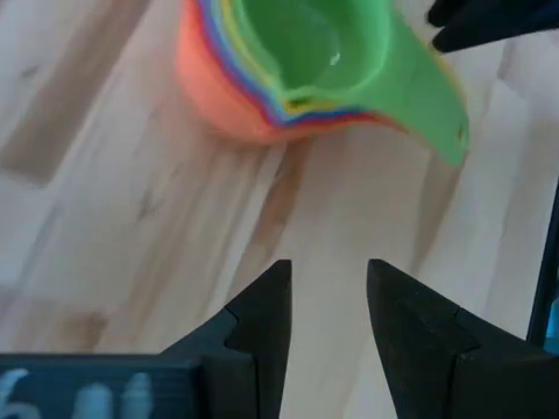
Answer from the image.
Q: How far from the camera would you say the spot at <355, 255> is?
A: It's roughly 214 mm from the lens.
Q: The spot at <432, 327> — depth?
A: I'd estimate 65 mm.
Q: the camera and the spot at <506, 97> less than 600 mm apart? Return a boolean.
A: True
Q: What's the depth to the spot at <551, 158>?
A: It's about 295 mm away.
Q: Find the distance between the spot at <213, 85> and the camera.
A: Somewhere near 134 mm.
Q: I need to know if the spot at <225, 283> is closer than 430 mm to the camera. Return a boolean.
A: True
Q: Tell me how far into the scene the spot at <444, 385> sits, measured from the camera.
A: Depth: 61 mm.
